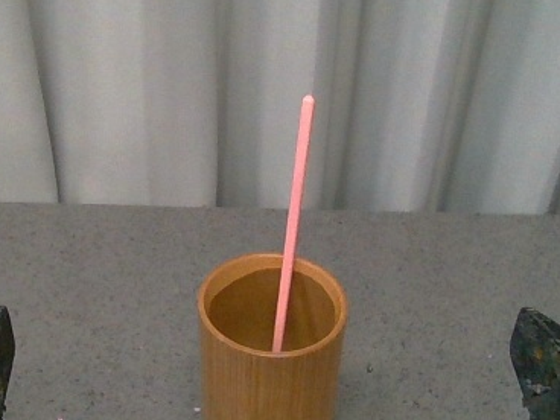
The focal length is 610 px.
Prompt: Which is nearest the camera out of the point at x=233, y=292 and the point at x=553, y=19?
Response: the point at x=233, y=292

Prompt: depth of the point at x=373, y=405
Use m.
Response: roughly 0.442 metres

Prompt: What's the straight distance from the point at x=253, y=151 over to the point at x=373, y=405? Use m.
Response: roughly 0.298 metres

